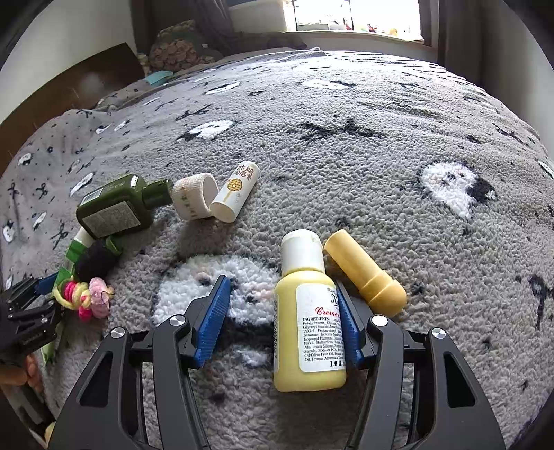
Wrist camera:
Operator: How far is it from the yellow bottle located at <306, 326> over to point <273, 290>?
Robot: Approx. 4 cm.
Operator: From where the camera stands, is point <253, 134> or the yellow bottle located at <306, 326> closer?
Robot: The yellow bottle located at <306, 326>.
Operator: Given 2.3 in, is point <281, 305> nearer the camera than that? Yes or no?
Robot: No.
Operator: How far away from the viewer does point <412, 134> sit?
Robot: Approx. 19 cm.
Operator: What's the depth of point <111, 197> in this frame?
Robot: Approx. 14 cm.
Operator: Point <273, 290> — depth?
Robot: Approx. 12 cm.
